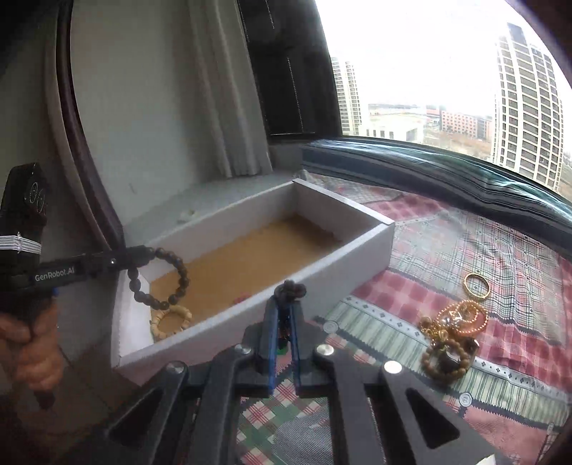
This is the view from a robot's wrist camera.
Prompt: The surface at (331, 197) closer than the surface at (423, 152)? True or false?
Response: true

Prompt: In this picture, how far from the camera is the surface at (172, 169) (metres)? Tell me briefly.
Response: It's 0.969 m away.

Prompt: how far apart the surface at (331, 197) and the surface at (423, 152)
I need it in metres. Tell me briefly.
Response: 0.381 m or so.

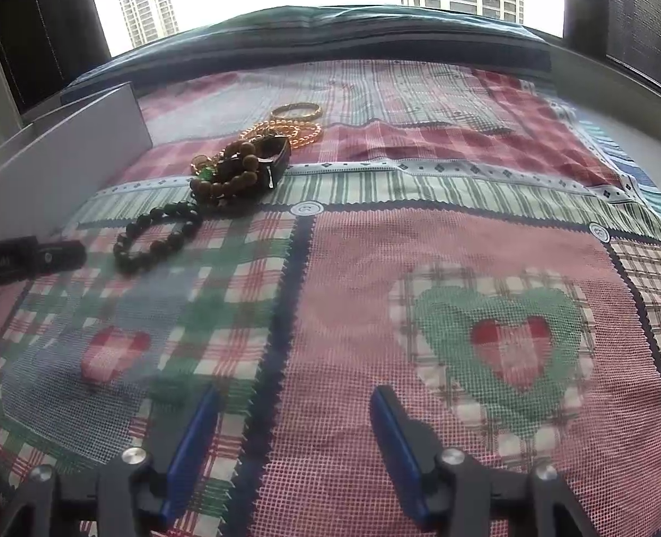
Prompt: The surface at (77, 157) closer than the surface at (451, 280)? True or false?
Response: false

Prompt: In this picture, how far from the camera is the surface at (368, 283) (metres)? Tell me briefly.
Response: It's 0.181 m away.

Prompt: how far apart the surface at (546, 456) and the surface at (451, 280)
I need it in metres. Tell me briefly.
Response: 0.107 m or so.

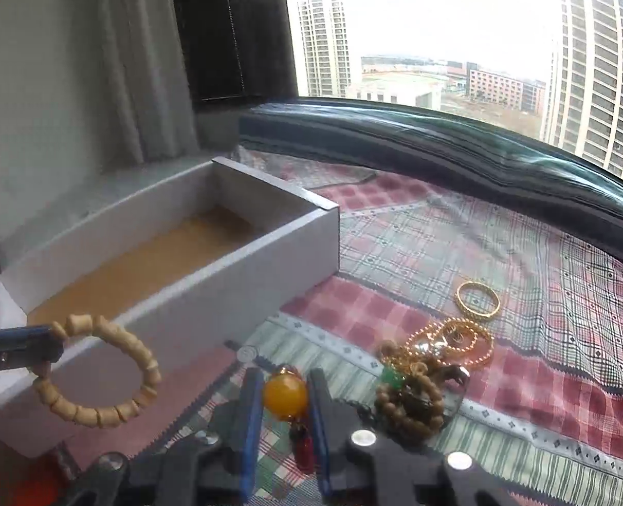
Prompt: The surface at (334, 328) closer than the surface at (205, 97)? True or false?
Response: true

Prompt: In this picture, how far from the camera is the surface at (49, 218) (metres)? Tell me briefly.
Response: It's 0.725 m away.

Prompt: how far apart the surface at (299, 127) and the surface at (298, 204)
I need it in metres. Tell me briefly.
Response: 0.420 m or so.

